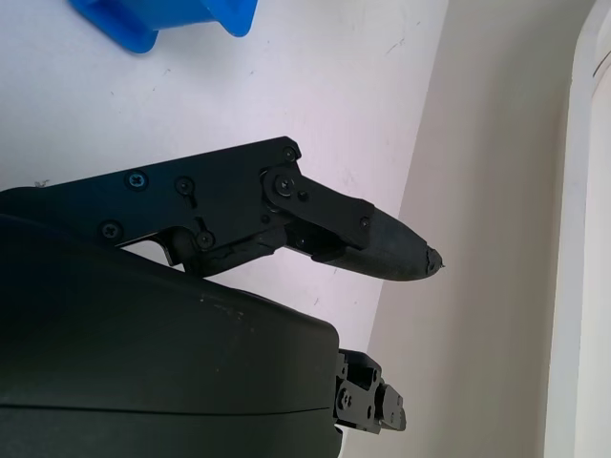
[INFO] depth to the spot at pixel <563, 35> (inches): 25.3
[INFO] distance from camera to the spot at pixel <475, 197> (inches): 23.3
[INFO] the spot at pixel <37, 181> observed depth (inches): 6.7
[INFO] estimated depth of the spot at pixel <444, 197> (inches): 24.0
